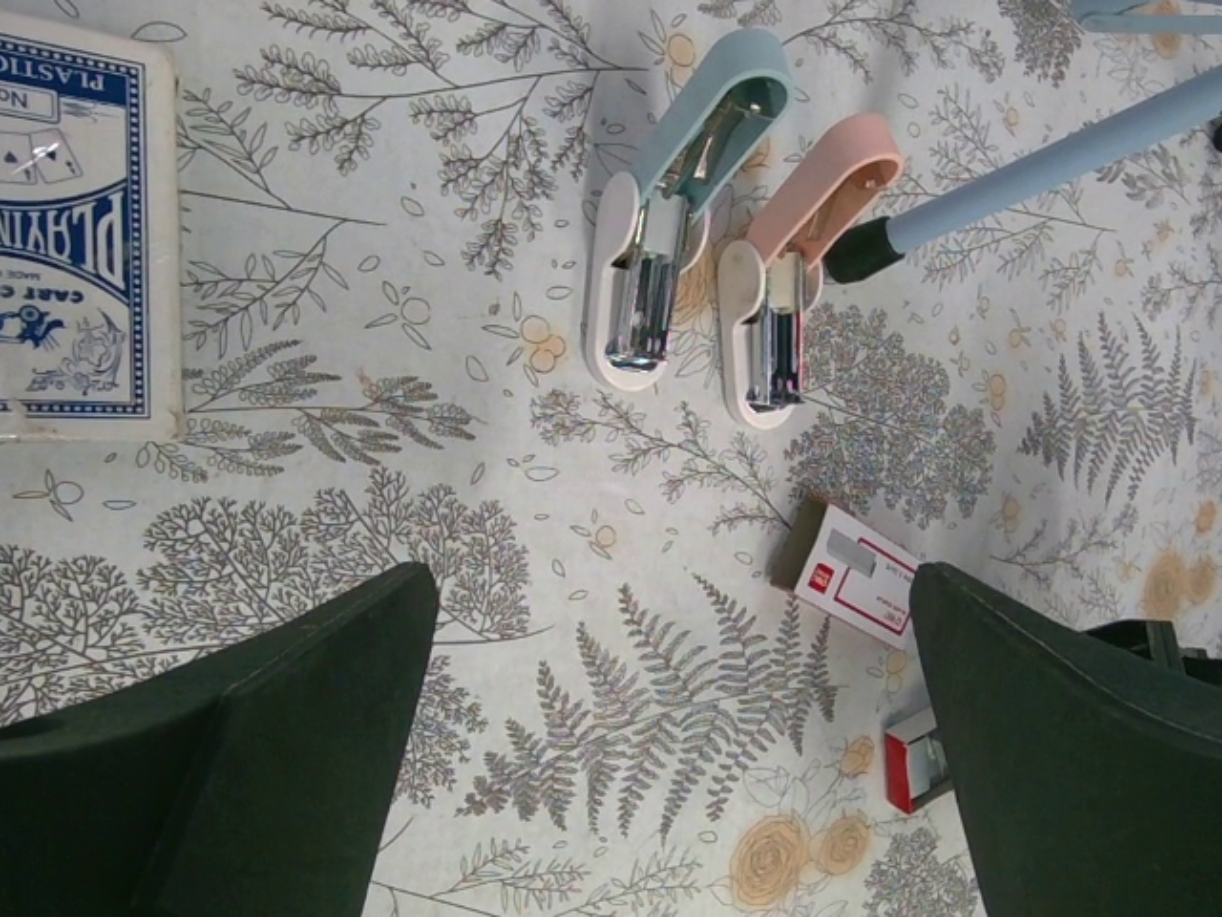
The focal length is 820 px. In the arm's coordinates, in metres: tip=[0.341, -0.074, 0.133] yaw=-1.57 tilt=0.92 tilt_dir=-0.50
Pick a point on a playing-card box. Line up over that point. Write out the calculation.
Playing-card box: pixel (10, 218)
Going straight down, the gripper lands at: (471, 495)
Offset right in the image ≈ -0.105 m
Offset up in the image ≈ 0.069 m
Image right, in the arm's axes = (cos(yaw), sin(yaw)) = (cos(-1.57), sin(-1.57)) = (0.001, -1.000)
Image up, in the arm's axes = (-sin(yaw), cos(yaw)) = (1.000, 0.001)
Move = offset right · image right + offset up · image up = -0.105 · (0.001, -1.000) + 0.069 · (1.000, 0.001) = (0.069, 0.105) m
Target = tip + move = (0.341, -0.074) + (0.069, 0.105) = (0.410, 0.031) m
Distance to move = √(0.069² + 0.105²) = 0.126 m
Lined up before moving (within 0.02 m)? 0.126 ≥ 0.02, so no
